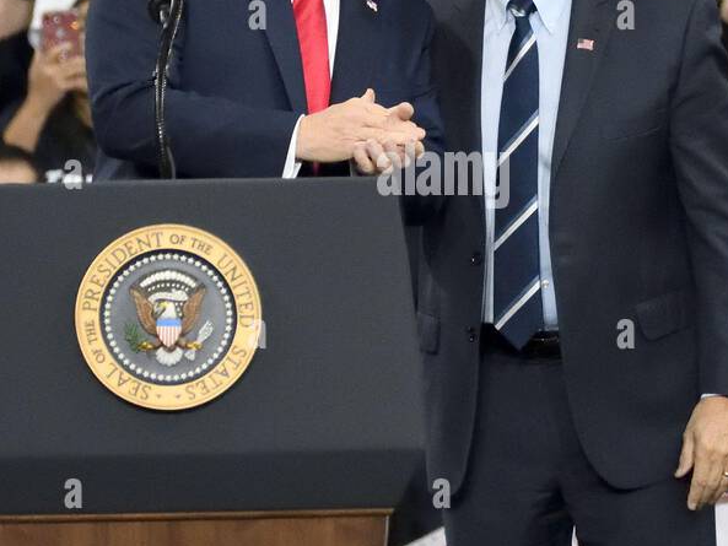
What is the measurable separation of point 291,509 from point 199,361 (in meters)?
0.18

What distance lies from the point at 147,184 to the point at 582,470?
38.2 inches

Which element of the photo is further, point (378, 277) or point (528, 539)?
point (528, 539)

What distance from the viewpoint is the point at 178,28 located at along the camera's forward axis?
279 centimetres

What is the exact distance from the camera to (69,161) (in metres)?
5.34

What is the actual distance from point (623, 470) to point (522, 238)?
348 millimetres

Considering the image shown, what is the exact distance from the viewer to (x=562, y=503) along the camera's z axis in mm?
3135

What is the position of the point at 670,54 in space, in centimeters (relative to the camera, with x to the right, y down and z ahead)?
(43, -30, 313)

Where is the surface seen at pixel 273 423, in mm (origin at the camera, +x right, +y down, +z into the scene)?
(-92, 153, 2297)

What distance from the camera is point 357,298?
2333 millimetres

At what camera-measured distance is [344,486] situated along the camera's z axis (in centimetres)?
231

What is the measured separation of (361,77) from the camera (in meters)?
2.86

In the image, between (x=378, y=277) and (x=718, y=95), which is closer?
(x=378, y=277)

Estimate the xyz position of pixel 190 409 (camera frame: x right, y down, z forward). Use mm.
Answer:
(-176, 139, 2305)

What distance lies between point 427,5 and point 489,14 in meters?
0.18

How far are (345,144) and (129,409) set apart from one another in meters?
0.47

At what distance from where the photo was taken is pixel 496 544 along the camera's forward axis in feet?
10.2

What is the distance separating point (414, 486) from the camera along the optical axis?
509 centimetres

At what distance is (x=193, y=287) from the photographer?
231 cm

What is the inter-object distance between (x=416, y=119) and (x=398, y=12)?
163 millimetres
